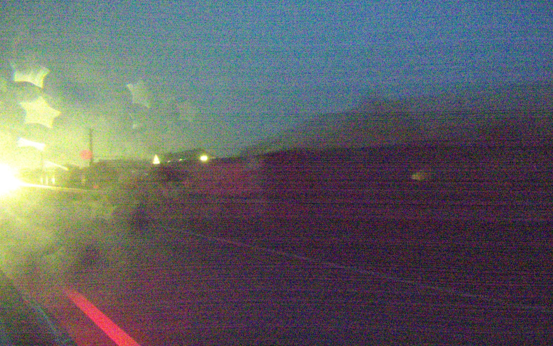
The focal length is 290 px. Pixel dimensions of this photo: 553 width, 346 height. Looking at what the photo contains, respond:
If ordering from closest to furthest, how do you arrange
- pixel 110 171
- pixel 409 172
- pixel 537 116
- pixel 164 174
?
pixel 537 116 < pixel 409 172 < pixel 164 174 < pixel 110 171

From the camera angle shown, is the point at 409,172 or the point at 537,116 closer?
the point at 537,116

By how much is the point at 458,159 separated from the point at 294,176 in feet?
13.0

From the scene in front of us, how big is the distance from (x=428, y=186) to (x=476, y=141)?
1193 mm

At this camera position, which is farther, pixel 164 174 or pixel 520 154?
pixel 164 174

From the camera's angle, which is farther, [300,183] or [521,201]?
[300,183]

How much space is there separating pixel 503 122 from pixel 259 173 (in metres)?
6.06

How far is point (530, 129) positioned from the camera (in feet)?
16.2

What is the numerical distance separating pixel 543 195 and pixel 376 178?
9.32 ft

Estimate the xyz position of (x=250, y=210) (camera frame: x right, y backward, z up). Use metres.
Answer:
(-0.59, -7.87, -1.01)

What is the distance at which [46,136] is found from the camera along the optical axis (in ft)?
56.7

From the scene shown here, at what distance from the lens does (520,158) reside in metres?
4.97

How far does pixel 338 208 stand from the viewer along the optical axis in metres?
6.06

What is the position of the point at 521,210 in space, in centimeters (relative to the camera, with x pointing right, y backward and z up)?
(431, -497, -64)

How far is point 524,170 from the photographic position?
4930mm

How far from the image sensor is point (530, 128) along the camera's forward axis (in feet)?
16.2

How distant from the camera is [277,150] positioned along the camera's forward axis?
8638 mm

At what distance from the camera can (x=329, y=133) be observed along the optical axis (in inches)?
384

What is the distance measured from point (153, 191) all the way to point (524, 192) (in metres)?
13.5

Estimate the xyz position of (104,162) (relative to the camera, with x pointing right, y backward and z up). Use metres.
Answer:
(-10.98, -18.82, 0.62)

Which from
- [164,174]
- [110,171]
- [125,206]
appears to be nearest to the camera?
[164,174]

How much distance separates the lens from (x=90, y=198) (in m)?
18.9

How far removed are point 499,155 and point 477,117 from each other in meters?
0.87
